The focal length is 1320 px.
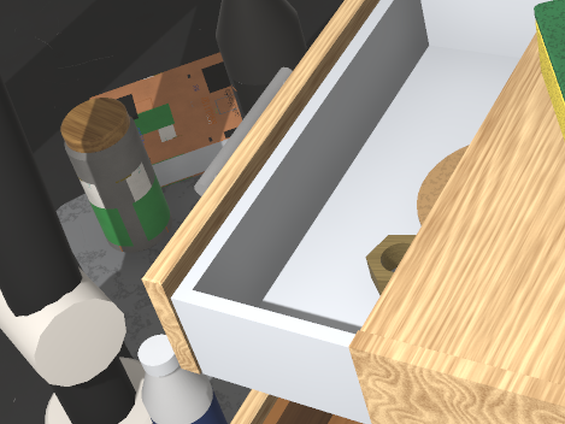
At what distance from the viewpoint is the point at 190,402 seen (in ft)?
3.244

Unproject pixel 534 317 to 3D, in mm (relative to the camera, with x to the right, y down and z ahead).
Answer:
(105, 44, 554)

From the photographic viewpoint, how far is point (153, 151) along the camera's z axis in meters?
1.331

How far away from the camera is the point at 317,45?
0.740 m

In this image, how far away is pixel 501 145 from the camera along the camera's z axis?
2.073ft

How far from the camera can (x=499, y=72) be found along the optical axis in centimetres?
79.7

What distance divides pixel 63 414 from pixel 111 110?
0.930ft

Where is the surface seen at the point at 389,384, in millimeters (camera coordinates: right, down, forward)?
(46, 75, 570)

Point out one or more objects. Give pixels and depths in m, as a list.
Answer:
- bottle (181, 411): 0.988 m
- jar (116, 175): 1.204 m

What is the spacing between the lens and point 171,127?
1352 mm

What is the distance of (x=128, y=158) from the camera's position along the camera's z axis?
1202 mm

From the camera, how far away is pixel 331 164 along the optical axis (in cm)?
74.8

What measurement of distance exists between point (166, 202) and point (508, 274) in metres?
0.742
